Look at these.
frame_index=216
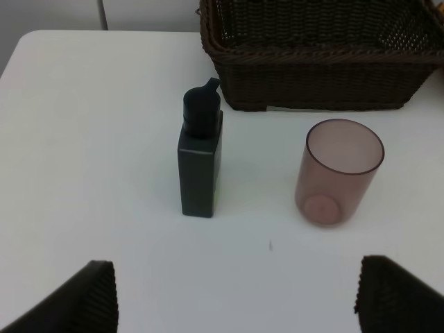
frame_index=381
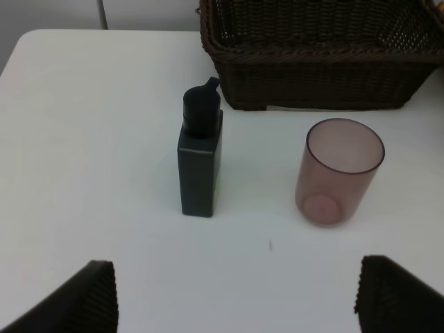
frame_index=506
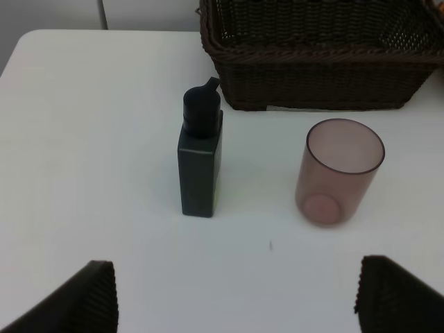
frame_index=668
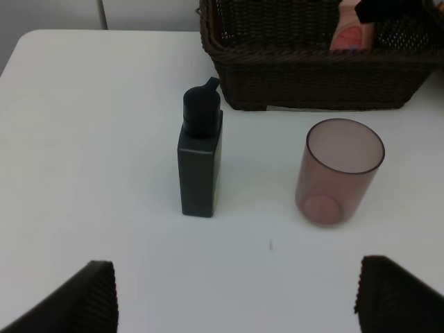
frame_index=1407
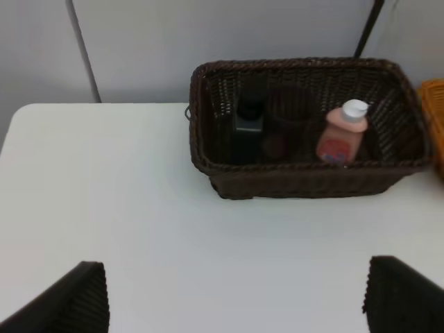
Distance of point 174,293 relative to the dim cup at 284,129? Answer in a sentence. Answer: I get 24.1 cm.
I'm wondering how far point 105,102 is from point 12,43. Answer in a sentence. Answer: It comes to 16.1 cm.
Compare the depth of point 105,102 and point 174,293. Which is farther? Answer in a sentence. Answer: I think point 105,102.
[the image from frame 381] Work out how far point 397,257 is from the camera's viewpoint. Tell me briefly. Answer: Approximately 41.6 cm.
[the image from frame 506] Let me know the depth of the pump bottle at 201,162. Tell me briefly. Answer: Somewhere near 37.1 cm.
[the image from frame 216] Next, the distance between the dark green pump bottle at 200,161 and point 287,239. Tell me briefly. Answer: About 12.9 cm, straight-line.
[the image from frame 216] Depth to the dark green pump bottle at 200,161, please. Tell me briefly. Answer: Depth: 37.1 cm.
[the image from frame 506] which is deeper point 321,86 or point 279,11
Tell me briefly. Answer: point 279,11
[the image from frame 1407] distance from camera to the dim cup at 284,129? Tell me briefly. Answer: Depth: 53.3 cm.
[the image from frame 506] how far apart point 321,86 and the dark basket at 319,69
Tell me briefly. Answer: Straight line: 3.1 cm.
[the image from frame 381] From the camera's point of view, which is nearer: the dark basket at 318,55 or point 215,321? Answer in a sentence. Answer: The nearer one is point 215,321.
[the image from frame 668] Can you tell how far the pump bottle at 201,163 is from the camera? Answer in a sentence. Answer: I'd say 37.2 cm.
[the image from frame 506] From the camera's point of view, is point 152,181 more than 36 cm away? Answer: Yes
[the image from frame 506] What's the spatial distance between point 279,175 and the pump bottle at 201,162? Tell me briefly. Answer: About 13.9 cm apart.
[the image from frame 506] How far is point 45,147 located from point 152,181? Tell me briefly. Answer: About 13.8 cm, straight-line.
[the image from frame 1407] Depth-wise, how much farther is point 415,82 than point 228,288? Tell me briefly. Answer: 20.0 cm more distance.
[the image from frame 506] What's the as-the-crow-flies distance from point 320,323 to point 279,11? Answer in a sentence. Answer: I'd say 43.5 cm.
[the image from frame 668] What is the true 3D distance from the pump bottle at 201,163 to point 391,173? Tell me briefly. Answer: Somewhere around 24.1 cm.
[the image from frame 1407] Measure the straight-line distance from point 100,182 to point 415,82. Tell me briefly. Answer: About 52.7 cm.
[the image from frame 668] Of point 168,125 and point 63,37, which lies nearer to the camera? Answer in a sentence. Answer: The nearer one is point 168,125.
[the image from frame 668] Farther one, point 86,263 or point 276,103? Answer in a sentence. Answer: My answer is point 276,103.
